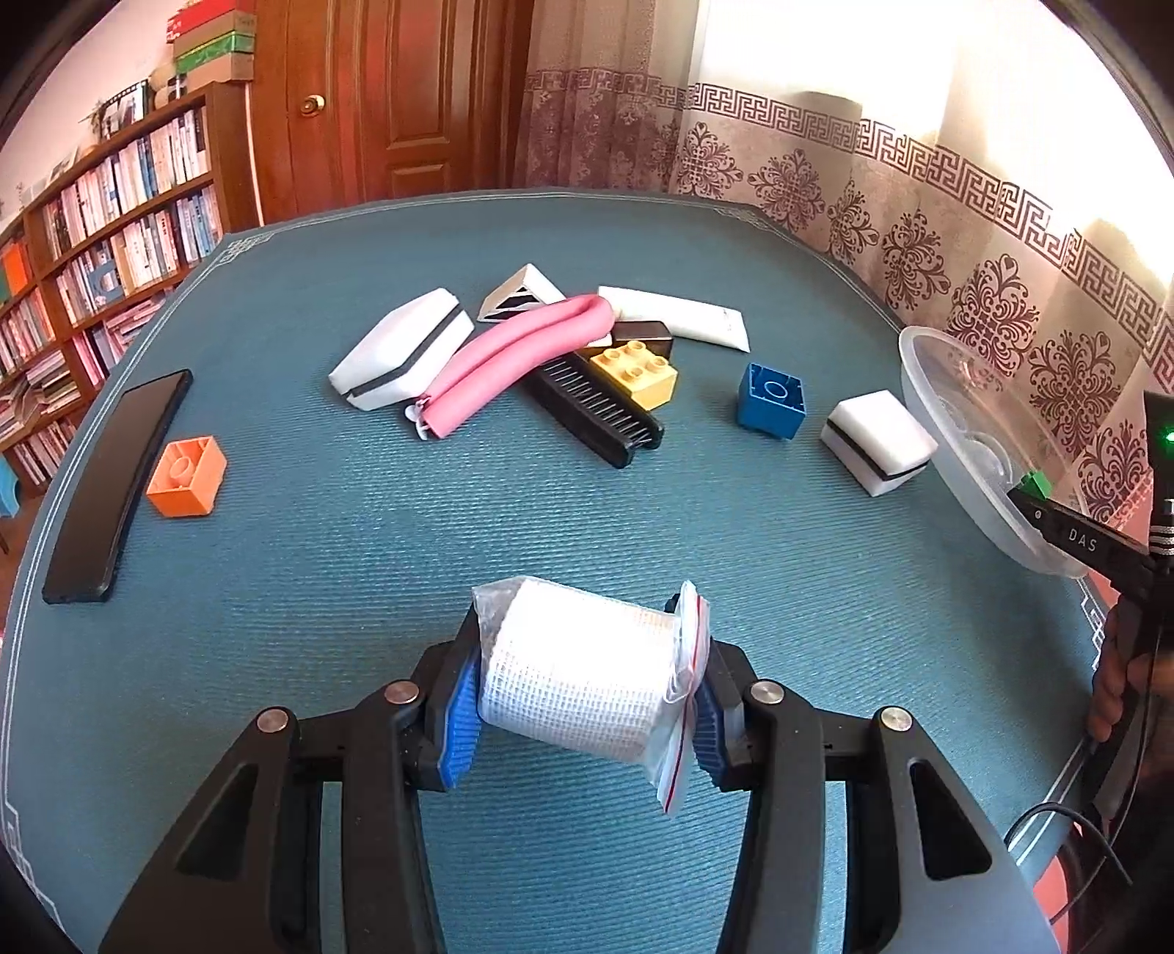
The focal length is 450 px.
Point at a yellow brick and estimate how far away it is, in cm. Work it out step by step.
Pixel: (642, 372)
Edges: (615, 348), (670, 399)
Apparent size = sqrt((670 - 615)^2 + (399 - 348)^2) = 75 px
Real size ≈ 3.7 cm
Depth = focal length * real size / apparent size = 450 * 3.7 / 75 = 22.2 cm
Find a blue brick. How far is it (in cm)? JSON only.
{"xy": [768, 395], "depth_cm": 20.9}
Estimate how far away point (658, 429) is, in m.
0.193
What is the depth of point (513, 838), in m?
0.102
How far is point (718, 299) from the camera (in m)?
0.313
